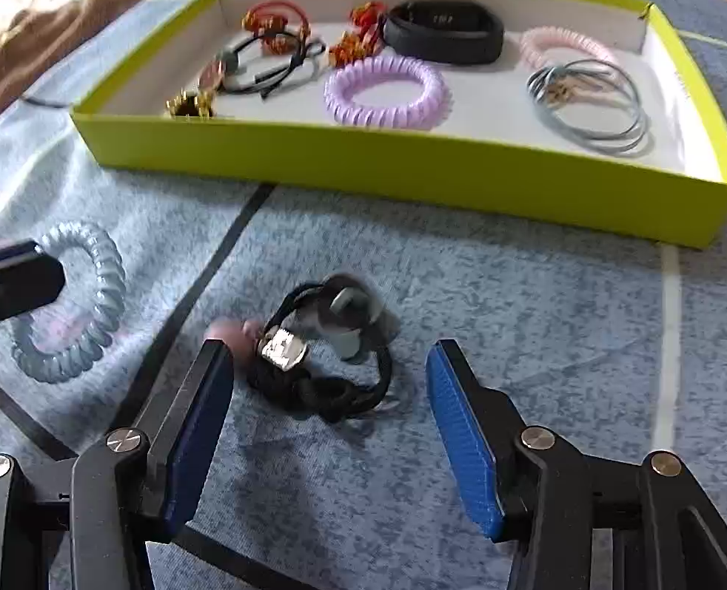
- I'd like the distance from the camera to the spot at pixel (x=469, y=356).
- 12.8 centimeters
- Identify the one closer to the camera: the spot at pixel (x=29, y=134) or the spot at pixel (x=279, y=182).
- The spot at pixel (x=279, y=182)
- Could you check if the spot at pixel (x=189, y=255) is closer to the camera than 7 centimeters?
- No
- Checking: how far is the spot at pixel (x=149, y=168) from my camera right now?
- 18.2 centimeters
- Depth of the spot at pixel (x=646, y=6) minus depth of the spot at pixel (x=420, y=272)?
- 3.2 centimeters
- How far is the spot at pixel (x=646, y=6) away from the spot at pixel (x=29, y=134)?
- 38.0 centimeters
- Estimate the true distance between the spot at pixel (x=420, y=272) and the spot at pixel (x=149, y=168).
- 13.0 centimeters
